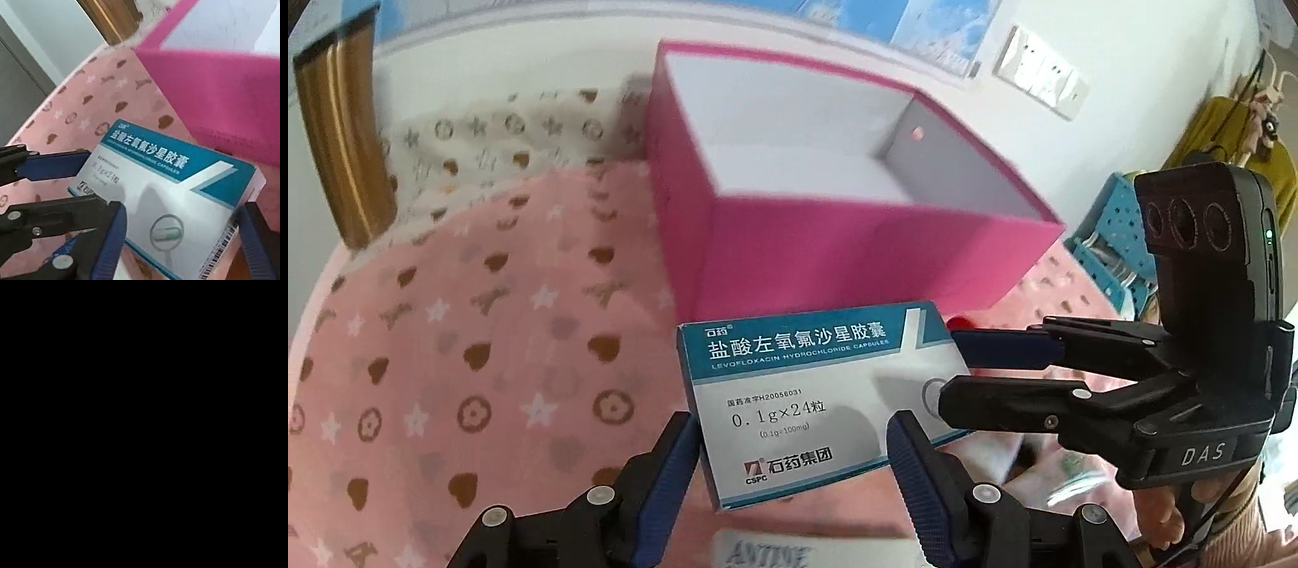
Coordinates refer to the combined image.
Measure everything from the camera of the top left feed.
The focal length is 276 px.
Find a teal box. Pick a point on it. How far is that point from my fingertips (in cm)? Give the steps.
Where the fingertips would meet: at (182, 215), depth ≈ 12.9 cm
Teal box: at (173, 198), depth ≈ 13.0 cm
Ahead = object depth - fingertip depth = 13.0 - 12.9 = 0.1 cm
Right of the fingertips ≈ -0.5 cm
Down from the fingertips ≈ -0.8 cm
Distance = sqrt(ahead^2 + right^2 + down^2) = sqrt(0.1^2 + (-0.5)^2 + (-0.8)^2) = 0.9 cm
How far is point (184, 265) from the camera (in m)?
0.110
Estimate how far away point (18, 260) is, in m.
0.236
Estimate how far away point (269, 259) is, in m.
0.076
